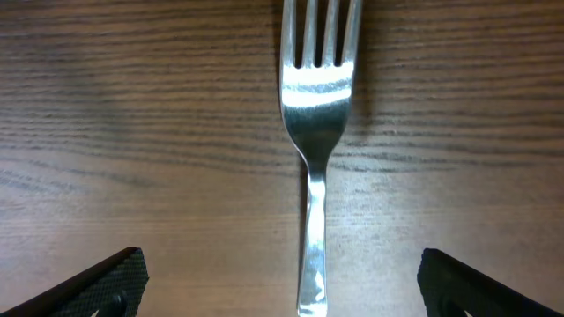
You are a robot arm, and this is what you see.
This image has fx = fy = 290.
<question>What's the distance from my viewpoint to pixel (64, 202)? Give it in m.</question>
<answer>Pixel (64, 202) appears at a camera distance of 0.135 meters.</answer>
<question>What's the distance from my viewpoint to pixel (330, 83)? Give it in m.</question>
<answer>Pixel (330, 83) appears at a camera distance of 0.097 meters.</answer>
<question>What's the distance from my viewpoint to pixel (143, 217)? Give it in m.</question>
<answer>Pixel (143, 217) appears at a camera distance of 0.139 meters.</answer>
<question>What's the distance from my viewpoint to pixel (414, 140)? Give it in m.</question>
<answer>Pixel (414, 140) appears at a camera distance of 0.116 meters.</answer>
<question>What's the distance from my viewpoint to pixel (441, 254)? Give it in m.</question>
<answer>Pixel (441, 254) appears at a camera distance of 0.085 meters.</answer>
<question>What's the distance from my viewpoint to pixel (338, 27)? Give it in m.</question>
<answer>Pixel (338, 27) appears at a camera distance of 0.094 meters.</answer>
